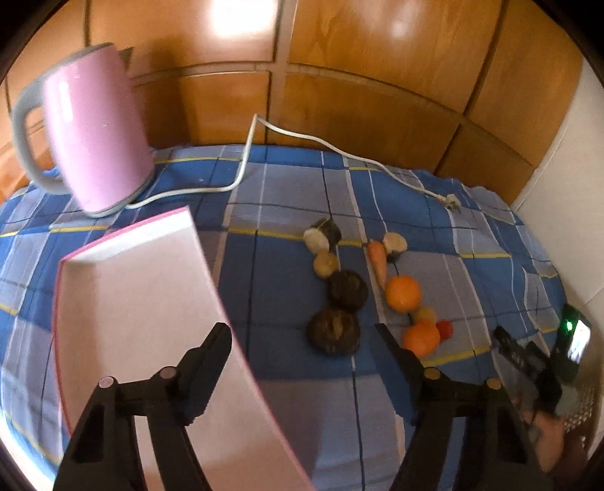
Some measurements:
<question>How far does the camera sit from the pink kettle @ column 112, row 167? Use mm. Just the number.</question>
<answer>213</answer>
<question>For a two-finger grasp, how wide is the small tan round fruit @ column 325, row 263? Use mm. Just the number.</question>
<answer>25</answer>
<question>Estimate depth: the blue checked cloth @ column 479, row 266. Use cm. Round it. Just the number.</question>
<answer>31</answer>
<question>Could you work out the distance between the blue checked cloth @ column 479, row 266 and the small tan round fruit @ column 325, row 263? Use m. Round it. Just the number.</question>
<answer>0.29</answer>
